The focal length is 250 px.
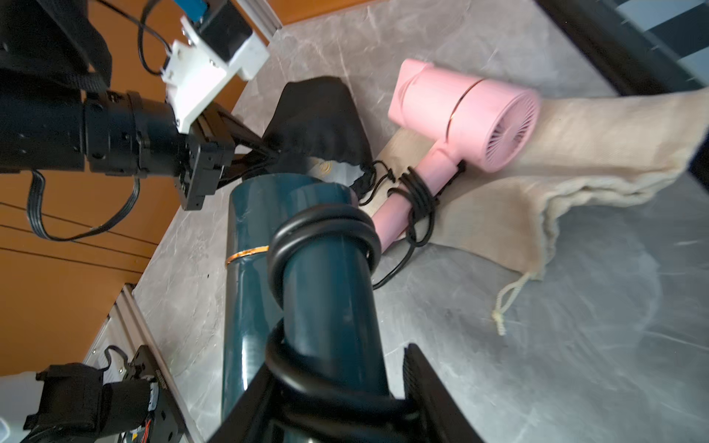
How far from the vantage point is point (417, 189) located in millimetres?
234

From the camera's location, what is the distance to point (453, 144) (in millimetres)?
227

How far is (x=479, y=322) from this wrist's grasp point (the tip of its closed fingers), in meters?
0.171

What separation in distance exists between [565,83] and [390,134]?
0.185 meters

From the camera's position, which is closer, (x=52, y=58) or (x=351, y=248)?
(x=351, y=248)

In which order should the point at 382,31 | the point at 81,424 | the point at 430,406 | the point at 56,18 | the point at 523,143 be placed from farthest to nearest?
the point at 382,31 → the point at 81,424 → the point at 523,143 → the point at 56,18 → the point at 430,406

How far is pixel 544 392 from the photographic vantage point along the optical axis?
0.182m

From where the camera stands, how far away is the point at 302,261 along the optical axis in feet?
0.263

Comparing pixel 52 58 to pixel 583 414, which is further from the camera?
pixel 583 414

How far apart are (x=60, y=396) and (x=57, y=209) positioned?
359 mm

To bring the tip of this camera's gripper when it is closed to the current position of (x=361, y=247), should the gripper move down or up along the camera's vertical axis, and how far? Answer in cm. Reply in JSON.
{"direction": "up", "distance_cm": 4.0}

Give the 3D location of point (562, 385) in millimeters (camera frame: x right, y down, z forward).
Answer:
(156, 114, 179)

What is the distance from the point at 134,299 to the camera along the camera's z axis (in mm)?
544

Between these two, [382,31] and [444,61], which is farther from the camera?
[382,31]

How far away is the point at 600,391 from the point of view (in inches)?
6.66

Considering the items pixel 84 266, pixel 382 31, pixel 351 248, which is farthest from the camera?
pixel 84 266

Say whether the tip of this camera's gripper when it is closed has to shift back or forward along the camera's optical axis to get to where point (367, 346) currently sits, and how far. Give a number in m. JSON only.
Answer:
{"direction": "back", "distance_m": 0.022}

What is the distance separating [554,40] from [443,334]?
314 mm

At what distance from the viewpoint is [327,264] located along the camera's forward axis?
0.079 metres

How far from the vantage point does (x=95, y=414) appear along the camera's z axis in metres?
0.322

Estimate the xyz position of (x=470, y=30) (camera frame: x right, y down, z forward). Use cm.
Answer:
(16.6, -23.3, 33.2)

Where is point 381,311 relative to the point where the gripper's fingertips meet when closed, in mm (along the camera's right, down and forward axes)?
(36, 43, 166)

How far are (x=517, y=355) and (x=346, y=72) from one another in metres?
0.438

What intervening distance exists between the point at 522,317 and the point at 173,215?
727 millimetres

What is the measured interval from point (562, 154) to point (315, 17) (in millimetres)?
579

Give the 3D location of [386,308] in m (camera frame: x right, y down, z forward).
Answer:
(0.042, 0.090, 0.260)

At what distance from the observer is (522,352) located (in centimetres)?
19.5
